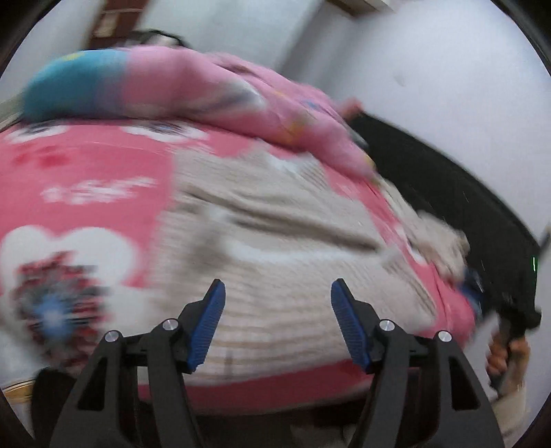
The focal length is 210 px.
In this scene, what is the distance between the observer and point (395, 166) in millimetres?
1058

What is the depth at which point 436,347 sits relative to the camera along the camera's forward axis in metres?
0.056

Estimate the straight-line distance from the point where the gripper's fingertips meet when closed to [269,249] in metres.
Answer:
0.154

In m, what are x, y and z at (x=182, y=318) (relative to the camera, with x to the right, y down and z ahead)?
(-0.041, 0.038, 0.080)

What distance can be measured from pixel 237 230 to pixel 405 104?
154.4 centimetres

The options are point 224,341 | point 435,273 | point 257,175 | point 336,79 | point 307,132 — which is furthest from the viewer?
point 336,79

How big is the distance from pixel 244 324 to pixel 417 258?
0.585 meters

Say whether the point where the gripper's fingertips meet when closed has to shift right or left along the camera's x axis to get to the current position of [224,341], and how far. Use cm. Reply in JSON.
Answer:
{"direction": "left", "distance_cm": 4.6}

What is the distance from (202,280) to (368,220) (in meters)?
0.434

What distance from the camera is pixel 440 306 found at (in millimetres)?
379

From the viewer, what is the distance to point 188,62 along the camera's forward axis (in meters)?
0.479

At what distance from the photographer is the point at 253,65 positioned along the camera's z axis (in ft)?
2.520

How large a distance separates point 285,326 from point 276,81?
0.996 metres

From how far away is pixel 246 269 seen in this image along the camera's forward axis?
239 millimetres

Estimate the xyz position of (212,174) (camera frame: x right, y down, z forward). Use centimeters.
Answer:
(-10.6, -9.3, 32.8)

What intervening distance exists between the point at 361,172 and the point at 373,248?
0.641 meters

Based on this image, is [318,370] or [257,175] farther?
[257,175]

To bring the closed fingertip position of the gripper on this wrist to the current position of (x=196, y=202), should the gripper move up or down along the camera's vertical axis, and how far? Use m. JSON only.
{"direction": "up", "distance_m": 0.076}

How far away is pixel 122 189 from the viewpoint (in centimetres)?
24.7

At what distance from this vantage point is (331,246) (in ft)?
1.124

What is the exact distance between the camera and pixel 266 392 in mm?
152

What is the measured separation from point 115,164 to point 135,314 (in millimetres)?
289

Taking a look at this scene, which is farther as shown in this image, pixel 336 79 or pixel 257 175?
pixel 336 79

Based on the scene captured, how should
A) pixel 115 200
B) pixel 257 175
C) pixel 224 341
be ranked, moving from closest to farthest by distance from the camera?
pixel 224 341 < pixel 115 200 < pixel 257 175

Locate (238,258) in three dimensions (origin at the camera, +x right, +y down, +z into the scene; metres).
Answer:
(-0.046, 0.032, 0.246)

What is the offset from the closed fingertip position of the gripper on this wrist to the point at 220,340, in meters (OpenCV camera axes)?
(-0.050, 0.062, 0.035)
